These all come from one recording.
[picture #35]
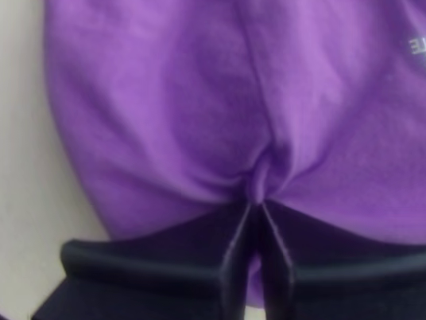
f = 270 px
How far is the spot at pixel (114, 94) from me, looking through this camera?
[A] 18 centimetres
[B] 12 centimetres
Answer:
[B] 12 centimetres
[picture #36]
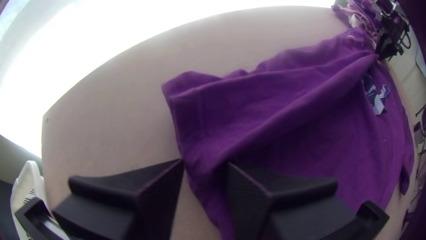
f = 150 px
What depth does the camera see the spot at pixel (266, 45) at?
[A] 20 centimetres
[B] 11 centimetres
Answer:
[A] 20 centimetres
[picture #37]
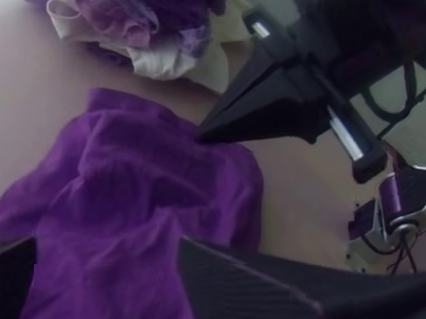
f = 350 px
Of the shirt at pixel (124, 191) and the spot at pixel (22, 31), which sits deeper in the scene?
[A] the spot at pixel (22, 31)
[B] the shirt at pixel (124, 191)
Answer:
[A] the spot at pixel (22, 31)
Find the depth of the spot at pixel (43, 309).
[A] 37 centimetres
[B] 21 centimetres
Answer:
[B] 21 centimetres
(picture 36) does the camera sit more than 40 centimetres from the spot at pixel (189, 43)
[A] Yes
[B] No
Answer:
[B] No
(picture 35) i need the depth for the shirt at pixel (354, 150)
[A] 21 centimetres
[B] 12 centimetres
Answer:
[B] 12 centimetres
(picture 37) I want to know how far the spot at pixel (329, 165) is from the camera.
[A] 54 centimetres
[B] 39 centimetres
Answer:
[A] 54 centimetres
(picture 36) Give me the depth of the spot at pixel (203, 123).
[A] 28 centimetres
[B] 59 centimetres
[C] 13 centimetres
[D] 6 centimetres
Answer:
[C] 13 centimetres
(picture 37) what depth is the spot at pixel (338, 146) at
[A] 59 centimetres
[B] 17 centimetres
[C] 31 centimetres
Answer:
[A] 59 centimetres
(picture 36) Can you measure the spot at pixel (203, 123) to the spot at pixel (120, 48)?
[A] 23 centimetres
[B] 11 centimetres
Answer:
[A] 23 centimetres
